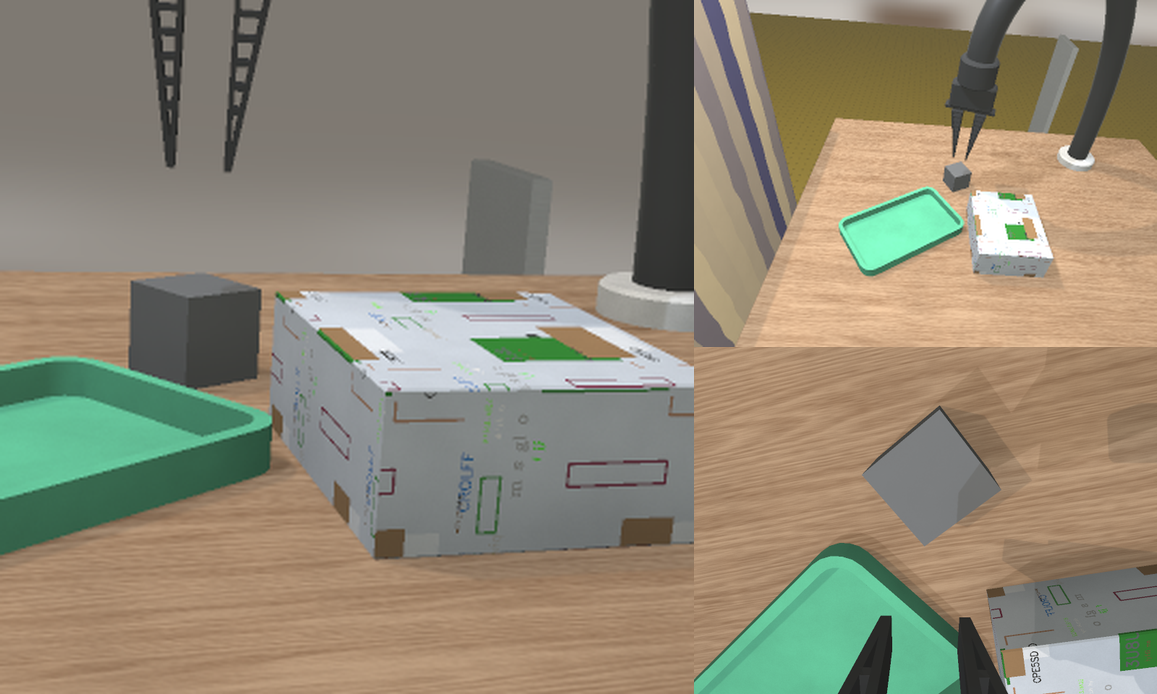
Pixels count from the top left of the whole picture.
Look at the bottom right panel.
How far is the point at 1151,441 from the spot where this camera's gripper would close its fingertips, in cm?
16.2

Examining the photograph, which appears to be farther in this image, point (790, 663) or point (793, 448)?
point (790, 663)

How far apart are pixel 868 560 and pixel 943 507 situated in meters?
0.071

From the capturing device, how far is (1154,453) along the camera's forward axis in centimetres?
19.7

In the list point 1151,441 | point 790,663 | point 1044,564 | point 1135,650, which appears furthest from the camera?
point 790,663

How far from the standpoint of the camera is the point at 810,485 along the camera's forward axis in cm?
21.0

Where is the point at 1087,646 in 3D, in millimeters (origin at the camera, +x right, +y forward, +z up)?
(75, 170, -58)

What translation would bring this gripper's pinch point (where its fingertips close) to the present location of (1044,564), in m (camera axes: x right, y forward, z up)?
(0.071, 0.103, 0.010)

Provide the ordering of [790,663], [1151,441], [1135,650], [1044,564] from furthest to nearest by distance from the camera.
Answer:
[790,663] → [1044,564] → [1151,441] → [1135,650]

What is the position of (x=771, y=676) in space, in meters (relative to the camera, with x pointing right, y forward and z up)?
(-0.106, 0.253, -0.108)

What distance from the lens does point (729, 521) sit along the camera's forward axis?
219 mm

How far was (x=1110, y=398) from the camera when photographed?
0.617ft

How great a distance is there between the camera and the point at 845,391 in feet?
0.630

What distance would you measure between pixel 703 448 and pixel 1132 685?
0.834ft

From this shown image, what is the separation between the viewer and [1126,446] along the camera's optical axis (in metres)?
0.196

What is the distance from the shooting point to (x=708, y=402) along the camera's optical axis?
196 mm

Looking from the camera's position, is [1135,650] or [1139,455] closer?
[1135,650]

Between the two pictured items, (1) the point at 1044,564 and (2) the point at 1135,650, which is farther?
(1) the point at 1044,564

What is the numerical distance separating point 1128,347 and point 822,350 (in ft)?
0.497

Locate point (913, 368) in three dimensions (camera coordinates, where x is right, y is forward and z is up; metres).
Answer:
(-0.006, 0.187, 0.077)

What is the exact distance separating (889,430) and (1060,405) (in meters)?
0.090

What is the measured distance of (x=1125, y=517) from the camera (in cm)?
20.9

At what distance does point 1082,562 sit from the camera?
0.219m

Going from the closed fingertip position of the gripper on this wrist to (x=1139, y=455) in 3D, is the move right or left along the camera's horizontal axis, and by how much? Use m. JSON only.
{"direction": "right", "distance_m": 0.115}

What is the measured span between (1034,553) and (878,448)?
0.360 ft

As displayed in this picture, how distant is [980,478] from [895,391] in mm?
70

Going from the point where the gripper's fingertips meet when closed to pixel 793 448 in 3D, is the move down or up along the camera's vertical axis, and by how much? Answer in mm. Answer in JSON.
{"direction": "up", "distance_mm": 76}
